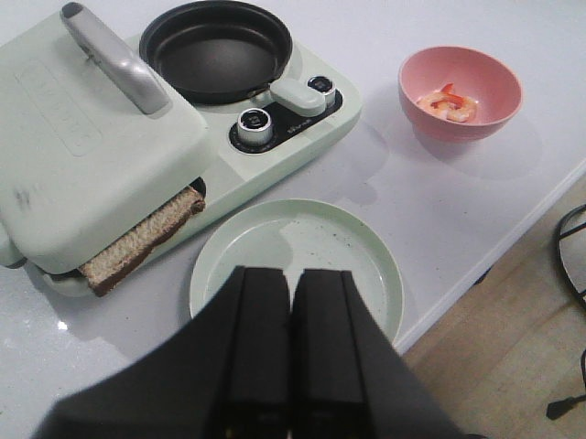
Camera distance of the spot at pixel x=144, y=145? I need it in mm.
Roughly 344 millimetres.
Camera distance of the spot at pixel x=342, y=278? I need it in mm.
Roughly 111 millimetres.
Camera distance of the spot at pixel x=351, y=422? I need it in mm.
Roughly 70 millimetres.
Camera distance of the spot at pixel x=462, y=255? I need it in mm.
Roughly 447 millimetres.
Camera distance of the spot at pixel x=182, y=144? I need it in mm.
Roughly 344 millimetres.
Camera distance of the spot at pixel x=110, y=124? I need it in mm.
Roughly 358 millimetres.
